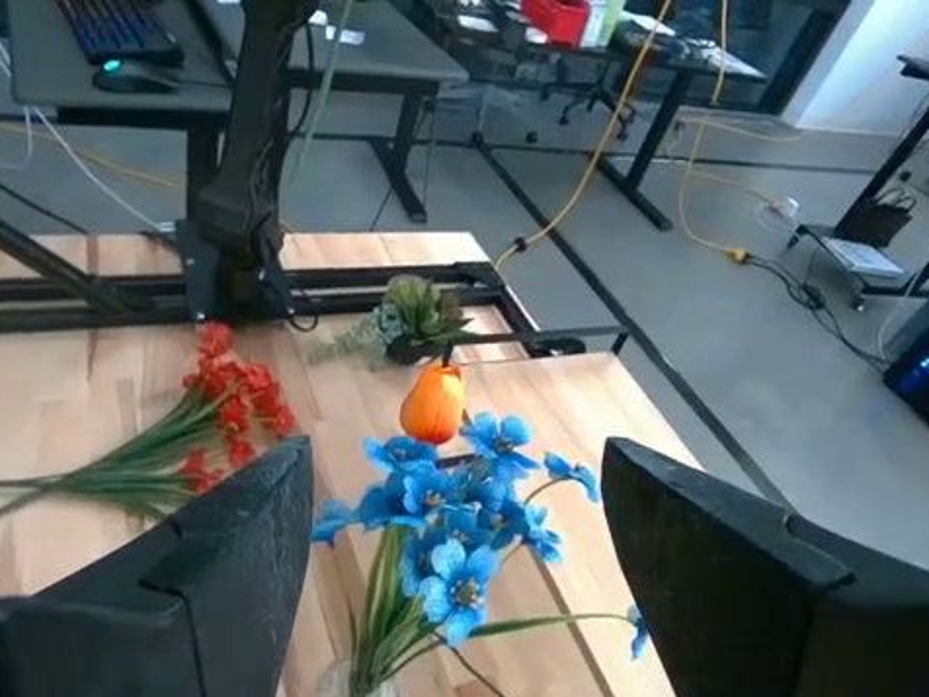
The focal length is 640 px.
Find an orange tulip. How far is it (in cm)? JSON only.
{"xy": [432, 407], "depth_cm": 32.5}
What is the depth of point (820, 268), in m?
3.311
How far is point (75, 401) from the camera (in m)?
0.641
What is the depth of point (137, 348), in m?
0.713
